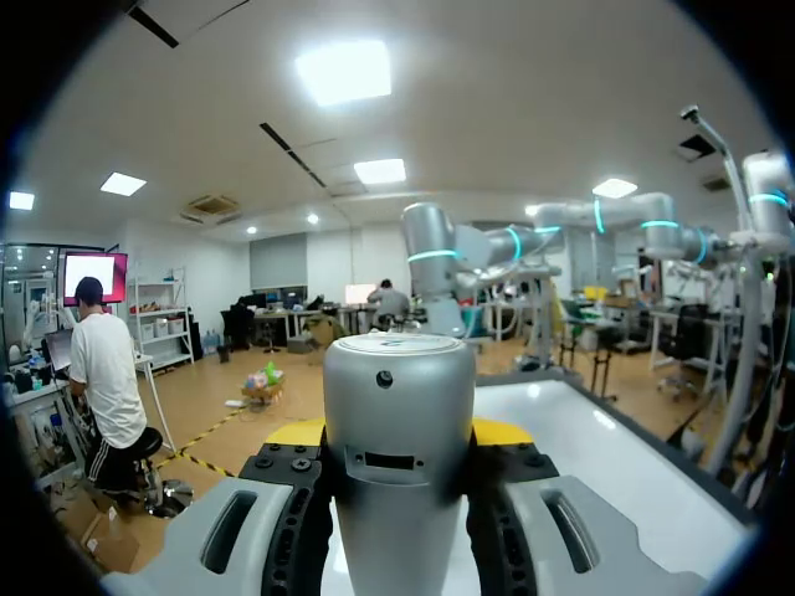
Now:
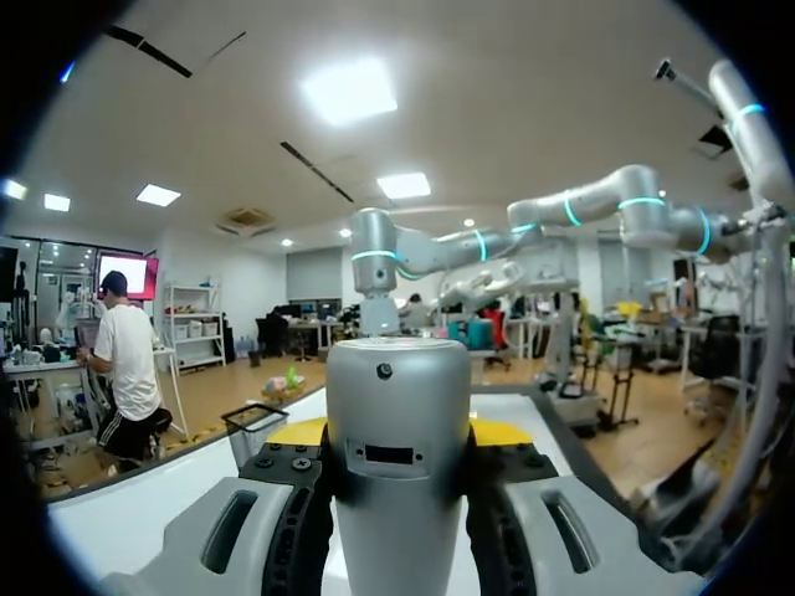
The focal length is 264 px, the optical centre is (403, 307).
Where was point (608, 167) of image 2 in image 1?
[584, 162]
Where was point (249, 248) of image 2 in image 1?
[212, 238]
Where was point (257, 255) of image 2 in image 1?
[220, 244]
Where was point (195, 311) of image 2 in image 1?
[160, 307]
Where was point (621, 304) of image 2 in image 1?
[588, 288]
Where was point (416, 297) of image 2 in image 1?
[387, 282]
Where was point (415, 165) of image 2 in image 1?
[397, 152]
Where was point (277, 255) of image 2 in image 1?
[240, 243]
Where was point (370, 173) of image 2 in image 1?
[349, 158]
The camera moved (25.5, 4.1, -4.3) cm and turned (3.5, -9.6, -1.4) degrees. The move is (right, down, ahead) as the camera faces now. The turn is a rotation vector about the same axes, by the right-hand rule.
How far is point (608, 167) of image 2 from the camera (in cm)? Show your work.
Match in image 1: (584, 162)
Lens distortion: too large to triangulate
Depth ~ 207.4 cm
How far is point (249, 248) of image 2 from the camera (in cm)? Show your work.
Match in image 1: (212, 238)
Lens distortion: too large to triangulate
Depth ~ 497.8 cm
